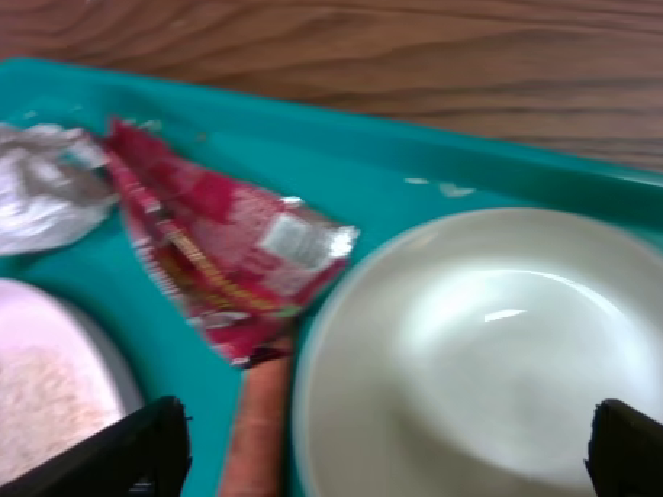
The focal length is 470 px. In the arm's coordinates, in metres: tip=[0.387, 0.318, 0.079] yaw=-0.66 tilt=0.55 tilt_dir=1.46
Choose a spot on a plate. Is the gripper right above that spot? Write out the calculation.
Plate: pixel (515, 316)
Spot straight below the gripper: (456, 355)
Gap right in the image ≈ 0.020 m
Gap up in the image ≈ 0.015 m
Image right, in the arm's axes = (cos(yaw), sin(yaw)) = (cos(-0.66), sin(-0.66)) = (0.790, -0.613)
Image up, in the arm's axes = (-sin(yaw), cos(yaw)) = (0.613, 0.790)
Move = gap right × image right + gap up × image up = 0.020 × (0.790, -0.613) + 0.015 × (0.613, 0.790) = (0.025, 0.000) m
Goal = tip + move = (0.387, 0.318) + (0.025, 0.000) = (0.412, 0.318) m
Distance to move = √(0.025² + 0.000²) = 0.025 m
Lined up (within 0.02 m)? 0.025 ≥ 0.02, so no
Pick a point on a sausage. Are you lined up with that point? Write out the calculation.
Sausage: pixel (251, 480)
Spot straight below the gripper: (456, 355)
Gap right in the image ≈ -0.074 m
Gap up in the image ≈ -0.047 m
Image right, in the arm's axes = (cos(yaw), sin(yaw)) = (cos(-0.66), sin(-0.66)) = (0.790, -0.613)
Image up, in the arm's axes = (-sin(yaw), cos(yaw)) = (0.613, 0.790)
Move = gap right × image right + gap up × image up = -0.074 × (0.790, -0.613) + (-0.047) × (0.613, 0.790) = (-0.087, 0.008) m
Goal = tip + move = (0.387, 0.318) + (-0.087, 0.008) = (0.300, 0.326) m
Distance to move = √((-0.087)² + 0.008²) = 0.087 m
Lined up (within 0.02 m)? 0.087 ≥ 0.02, so no
